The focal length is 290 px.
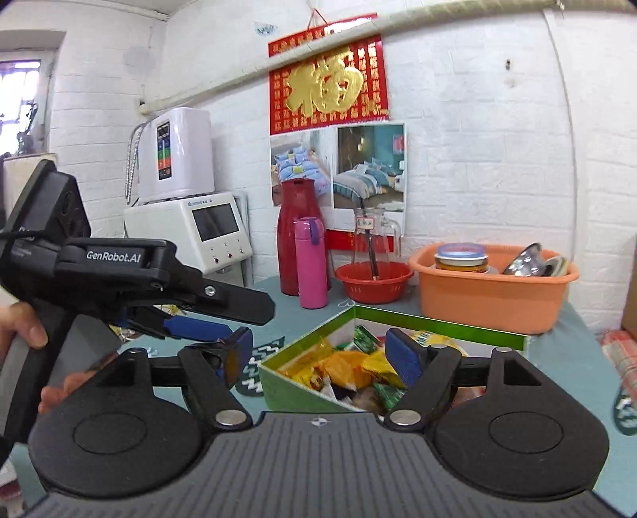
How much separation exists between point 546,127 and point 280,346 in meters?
0.73

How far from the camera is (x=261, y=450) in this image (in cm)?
4.6

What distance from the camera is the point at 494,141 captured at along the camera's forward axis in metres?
0.55

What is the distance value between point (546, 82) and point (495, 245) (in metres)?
0.43

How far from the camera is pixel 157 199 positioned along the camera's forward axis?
0.81m

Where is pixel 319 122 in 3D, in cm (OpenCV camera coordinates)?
(-0.3, -35.8, 72.4)

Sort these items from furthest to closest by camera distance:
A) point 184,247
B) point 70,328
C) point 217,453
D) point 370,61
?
point 184,247, point 370,61, point 70,328, point 217,453

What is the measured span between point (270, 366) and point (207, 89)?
922 millimetres

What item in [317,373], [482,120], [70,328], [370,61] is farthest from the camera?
[370,61]

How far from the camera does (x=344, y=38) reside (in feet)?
1.99

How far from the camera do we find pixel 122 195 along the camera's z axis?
3.090ft

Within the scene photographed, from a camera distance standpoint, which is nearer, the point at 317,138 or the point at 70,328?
the point at 70,328

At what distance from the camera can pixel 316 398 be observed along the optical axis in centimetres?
25.7

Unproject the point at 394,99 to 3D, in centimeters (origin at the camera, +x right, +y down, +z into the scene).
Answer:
(18.0, -38.6, 63.5)

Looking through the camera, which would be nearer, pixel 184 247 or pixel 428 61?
pixel 428 61

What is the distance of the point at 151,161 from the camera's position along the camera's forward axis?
2.589 feet

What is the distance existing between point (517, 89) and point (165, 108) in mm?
1153

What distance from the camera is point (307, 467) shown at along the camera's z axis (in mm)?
43

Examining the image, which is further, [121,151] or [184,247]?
[121,151]

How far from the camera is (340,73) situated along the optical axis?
2.191ft

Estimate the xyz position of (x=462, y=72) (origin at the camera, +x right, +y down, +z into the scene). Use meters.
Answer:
(0.333, -0.436, 0.539)

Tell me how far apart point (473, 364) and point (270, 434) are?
0.07 m

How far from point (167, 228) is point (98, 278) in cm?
75.4
